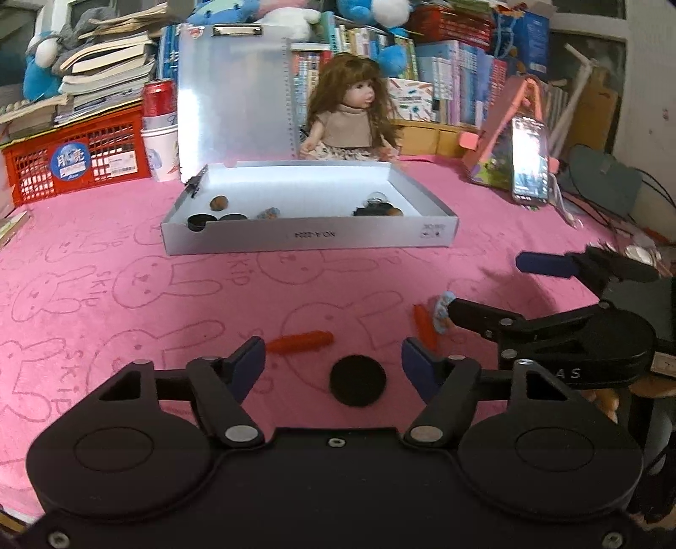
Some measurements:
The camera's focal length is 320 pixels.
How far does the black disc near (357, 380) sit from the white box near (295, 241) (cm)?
15.7 centimetres
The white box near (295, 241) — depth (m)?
0.295 metres
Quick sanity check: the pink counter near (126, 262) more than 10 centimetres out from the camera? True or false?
True
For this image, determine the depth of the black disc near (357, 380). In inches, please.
7.0 inches
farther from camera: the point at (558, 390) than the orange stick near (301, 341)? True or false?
False
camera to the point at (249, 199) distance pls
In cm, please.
40.6 centimetres
